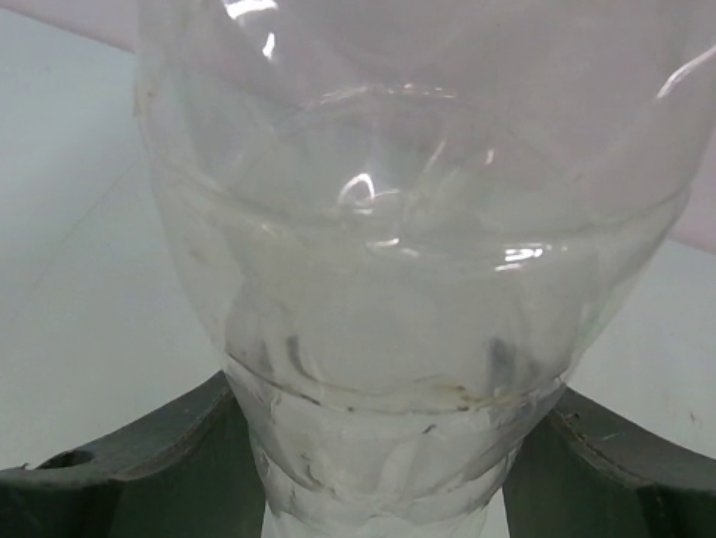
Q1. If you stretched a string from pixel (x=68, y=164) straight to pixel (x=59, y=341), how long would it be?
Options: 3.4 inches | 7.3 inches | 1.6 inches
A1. 7.3 inches

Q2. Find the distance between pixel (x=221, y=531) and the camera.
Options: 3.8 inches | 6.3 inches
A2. 3.8 inches

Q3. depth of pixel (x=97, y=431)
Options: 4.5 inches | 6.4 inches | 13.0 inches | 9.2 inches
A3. 13.0 inches

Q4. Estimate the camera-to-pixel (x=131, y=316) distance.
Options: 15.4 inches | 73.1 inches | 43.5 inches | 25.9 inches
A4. 15.4 inches

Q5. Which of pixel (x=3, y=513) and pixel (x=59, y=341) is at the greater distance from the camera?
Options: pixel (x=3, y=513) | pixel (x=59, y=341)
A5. pixel (x=59, y=341)

